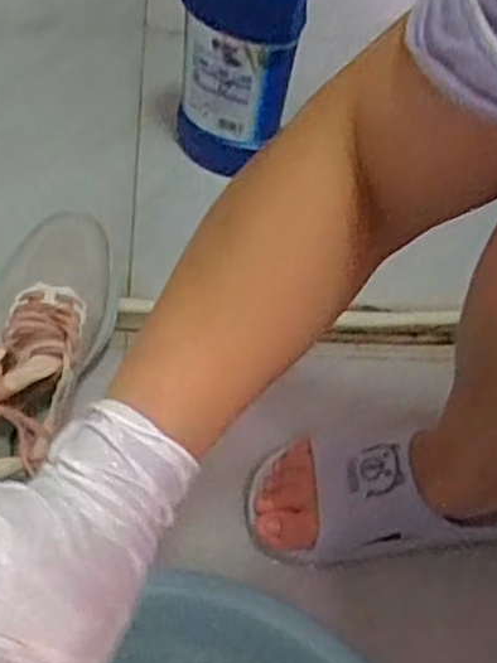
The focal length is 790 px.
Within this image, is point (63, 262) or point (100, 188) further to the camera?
point (100, 188)

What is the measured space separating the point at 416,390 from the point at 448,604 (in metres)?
0.192

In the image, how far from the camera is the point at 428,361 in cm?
71.3

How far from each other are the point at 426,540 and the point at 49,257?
0.360 metres

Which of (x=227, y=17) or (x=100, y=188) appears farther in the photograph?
(x=100, y=188)

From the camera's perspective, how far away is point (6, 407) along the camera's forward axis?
1.817 feet

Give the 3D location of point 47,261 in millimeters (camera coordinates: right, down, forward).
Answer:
(-156, -53, 616)

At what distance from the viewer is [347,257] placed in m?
0.386

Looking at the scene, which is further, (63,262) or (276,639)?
(63,262)

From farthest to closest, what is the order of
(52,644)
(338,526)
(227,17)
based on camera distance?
(227,17) > (338,526) > (52,644)

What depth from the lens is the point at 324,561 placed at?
1.930ft

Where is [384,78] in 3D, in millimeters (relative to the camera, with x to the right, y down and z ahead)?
(55, -103, 359)

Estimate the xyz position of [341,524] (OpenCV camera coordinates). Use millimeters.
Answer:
(68, 142, 576)

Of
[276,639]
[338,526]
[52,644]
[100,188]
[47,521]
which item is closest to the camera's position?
[52,644]

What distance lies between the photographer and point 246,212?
1.249 feet

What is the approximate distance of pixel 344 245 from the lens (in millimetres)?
383

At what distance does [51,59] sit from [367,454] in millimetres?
505

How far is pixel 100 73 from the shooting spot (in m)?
0.862

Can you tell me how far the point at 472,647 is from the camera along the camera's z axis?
587 millimetres

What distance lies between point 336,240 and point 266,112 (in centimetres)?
39.1

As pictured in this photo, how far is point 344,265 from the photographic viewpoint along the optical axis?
0.388 meters

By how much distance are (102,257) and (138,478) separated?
0.310m

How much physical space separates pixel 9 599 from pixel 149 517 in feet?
0.257
